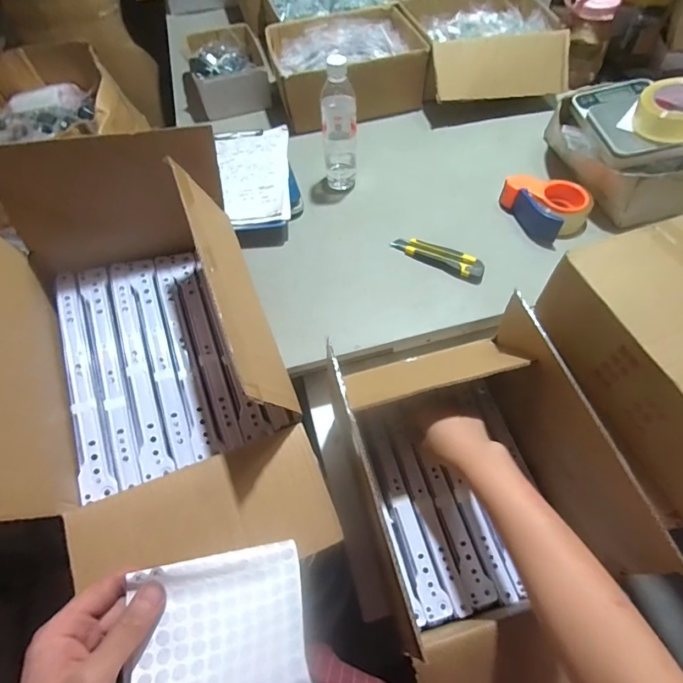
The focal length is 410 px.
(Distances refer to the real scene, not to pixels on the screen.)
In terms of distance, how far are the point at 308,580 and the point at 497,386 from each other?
1.256 feet

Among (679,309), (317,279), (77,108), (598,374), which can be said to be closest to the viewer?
(679,309)

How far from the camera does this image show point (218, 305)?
0.39m

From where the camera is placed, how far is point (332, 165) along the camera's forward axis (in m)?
0.82

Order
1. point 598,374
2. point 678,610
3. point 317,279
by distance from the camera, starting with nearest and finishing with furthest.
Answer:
point 598,374
point 317,279
point 678,610

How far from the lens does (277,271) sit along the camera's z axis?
2.392ft

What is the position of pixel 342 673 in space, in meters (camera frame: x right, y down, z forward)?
(0.001, 0.296, 0.368)

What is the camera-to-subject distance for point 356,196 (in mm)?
826

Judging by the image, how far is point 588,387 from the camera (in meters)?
0.54

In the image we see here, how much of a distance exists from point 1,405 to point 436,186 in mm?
797

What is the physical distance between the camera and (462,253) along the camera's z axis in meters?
0.71

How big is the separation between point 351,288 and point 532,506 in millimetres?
445

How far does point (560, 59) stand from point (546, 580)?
100.7 centimetres

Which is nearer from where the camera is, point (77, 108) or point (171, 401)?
point (171, 401)

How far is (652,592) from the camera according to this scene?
3.923 ft

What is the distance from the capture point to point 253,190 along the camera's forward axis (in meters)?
0.78

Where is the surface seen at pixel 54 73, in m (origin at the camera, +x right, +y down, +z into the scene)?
(-0.723, -0.674, 1.039)

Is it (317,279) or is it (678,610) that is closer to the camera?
(317,279)

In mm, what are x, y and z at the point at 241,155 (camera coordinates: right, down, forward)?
(-204, -378, 839)

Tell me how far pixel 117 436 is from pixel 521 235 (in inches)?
27.50

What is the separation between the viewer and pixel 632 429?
49.0 cm

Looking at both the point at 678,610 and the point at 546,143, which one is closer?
the point at 546,143

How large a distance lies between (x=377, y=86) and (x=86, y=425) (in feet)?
2.97
